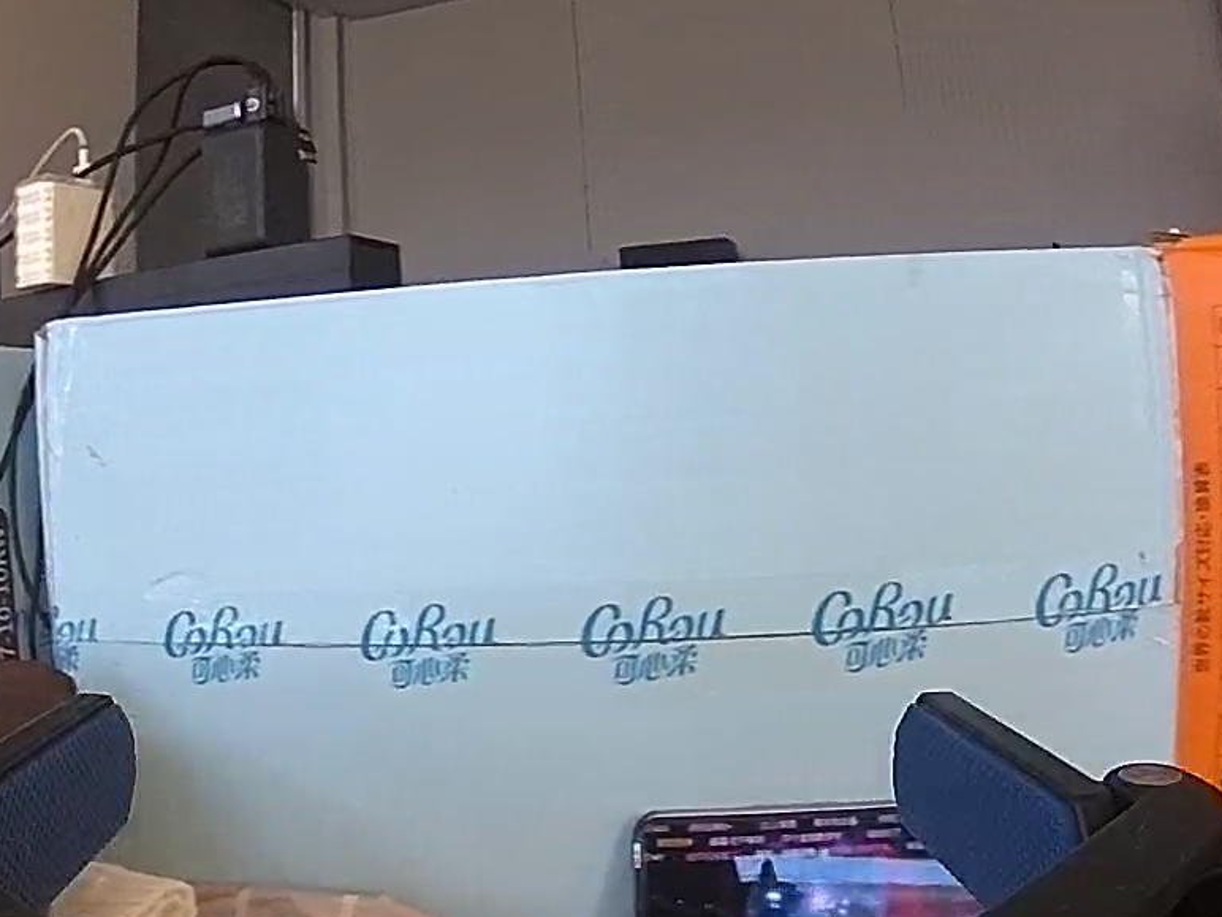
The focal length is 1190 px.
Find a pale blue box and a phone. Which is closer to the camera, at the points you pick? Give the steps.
Pale blue box: at (436, 585), depth ≈ 44.8 cm
Phone: at (744, 900), depth ≈ 40.5 cm
Depths: 40.5 < 44.8
Answer: phone
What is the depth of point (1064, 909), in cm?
6.8
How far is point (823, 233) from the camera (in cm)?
387.0
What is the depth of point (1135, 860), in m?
0.073
